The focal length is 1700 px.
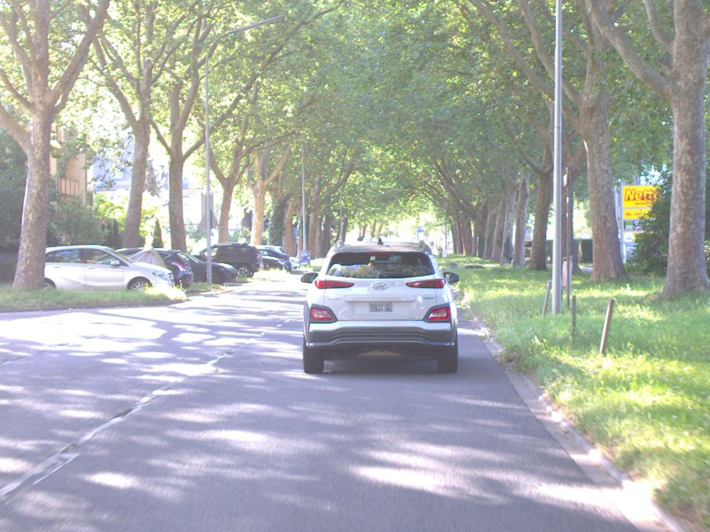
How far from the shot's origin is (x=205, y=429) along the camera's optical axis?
13616 mm

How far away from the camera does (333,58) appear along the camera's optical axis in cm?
7287

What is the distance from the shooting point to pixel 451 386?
1826 cm

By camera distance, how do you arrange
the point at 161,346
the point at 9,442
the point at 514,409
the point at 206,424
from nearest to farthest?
the point at 9,442
the point at 206,424
the point at 514,409
the point at 161,346

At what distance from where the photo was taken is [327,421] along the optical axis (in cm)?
1404

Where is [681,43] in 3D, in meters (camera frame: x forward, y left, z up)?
(35.13, -6.78, 4.58)

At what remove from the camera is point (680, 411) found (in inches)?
513

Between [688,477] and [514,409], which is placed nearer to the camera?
[688,477]

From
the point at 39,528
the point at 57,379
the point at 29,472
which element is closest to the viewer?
the point at 39,528

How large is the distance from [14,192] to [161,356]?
3357cm

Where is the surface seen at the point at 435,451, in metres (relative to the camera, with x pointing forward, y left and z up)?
(12.19, -0.58, -1.32)

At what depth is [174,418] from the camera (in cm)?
1452

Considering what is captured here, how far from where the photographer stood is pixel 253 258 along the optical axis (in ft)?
253

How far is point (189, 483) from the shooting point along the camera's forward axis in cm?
1049

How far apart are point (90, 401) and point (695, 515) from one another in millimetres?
8429

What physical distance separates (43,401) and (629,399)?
5.63 metres

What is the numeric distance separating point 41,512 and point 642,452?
13.0ft

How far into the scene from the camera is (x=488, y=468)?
1116cm

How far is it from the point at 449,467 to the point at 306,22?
56646 mm

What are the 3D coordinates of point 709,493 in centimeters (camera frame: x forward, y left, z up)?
(938, -196, -125)

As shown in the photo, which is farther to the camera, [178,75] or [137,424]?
[178,75]

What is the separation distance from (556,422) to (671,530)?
17.7 ft

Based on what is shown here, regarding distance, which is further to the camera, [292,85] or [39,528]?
[292,85]
